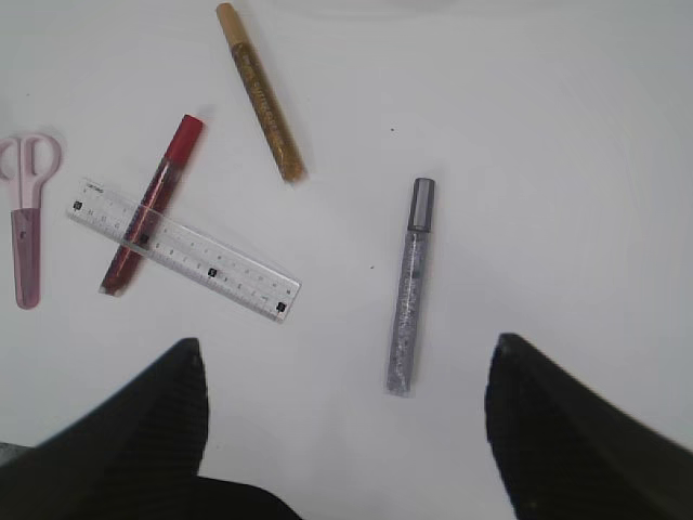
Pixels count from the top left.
Tell me which of the silver glue pen at (x=409, y=287) and pixel (x=132, y=186) is more distant from the lens.

pixel (x=132, y=186)

How far do you reckon pixel (x=649, y=387) is from the silver glue pen at (x=409, y=287), in cm? Round it.

14 cm

Along the viewing direction, how far away is pixel (x=125, y=300), in cm? Round it.

36 cm

Is pixel (x=585, y=307) more distant from the camera than 10 cm? (Y/N)

Y

Figure out whether pixel (x=87, y=319) or pixel (x=631, y=372) is nearer the camera.

pixel (x=631, y=372)

